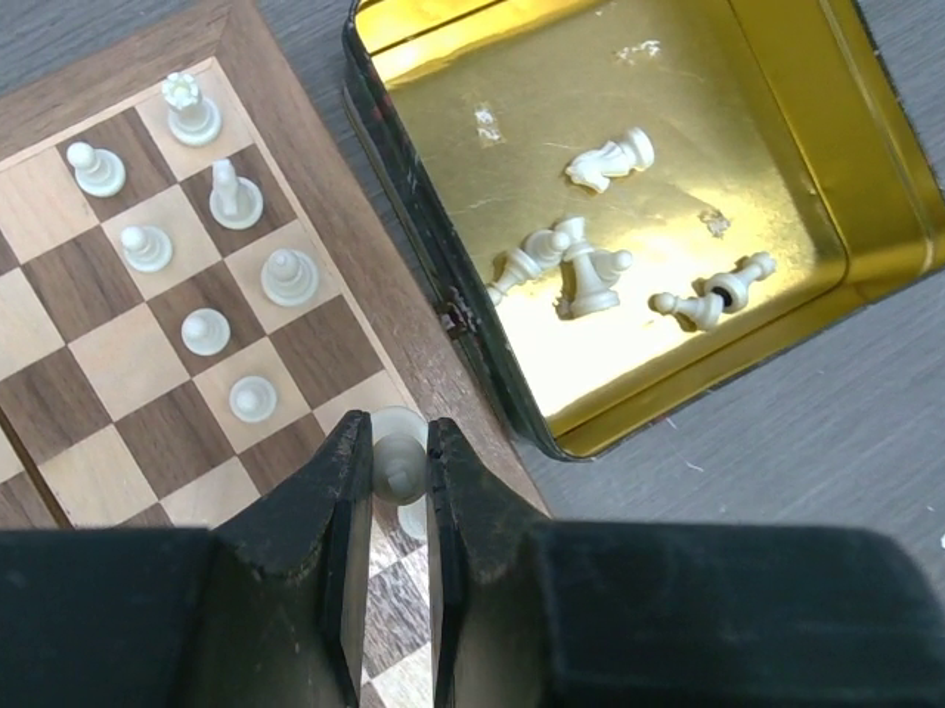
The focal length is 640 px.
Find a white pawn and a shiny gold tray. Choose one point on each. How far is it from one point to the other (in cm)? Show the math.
White pawn: pixel (95, 162), depth: about 19.9 cm
Shiny gold tray: pixel (790, 176), depth: about 27.1 cm
Offset in the image plane: about 26.3 cm
Depth offset = 27.1 - 19.9 = 7.2 cm
Straight-line distance = sqrt(offset in the image plane^2 + depth offset^2) = sqrt(26.3^2 + 7.2^2) = 27.3 cm
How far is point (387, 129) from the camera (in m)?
0.21
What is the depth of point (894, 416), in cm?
28.0
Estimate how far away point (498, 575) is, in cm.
4.2
